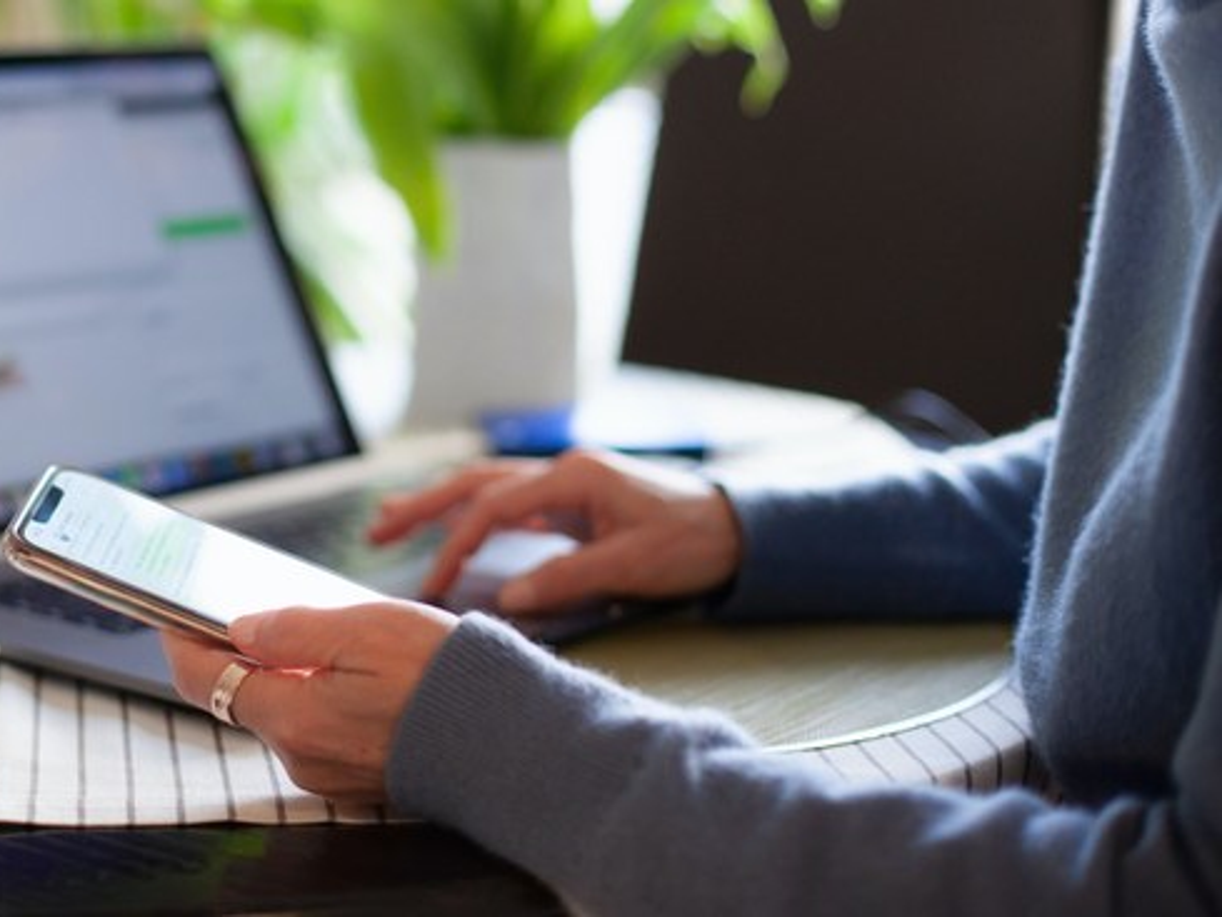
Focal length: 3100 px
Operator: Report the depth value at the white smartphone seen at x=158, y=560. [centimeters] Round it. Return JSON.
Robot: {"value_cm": 103}
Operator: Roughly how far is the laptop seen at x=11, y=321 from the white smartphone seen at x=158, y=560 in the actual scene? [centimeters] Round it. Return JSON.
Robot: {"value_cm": 29}
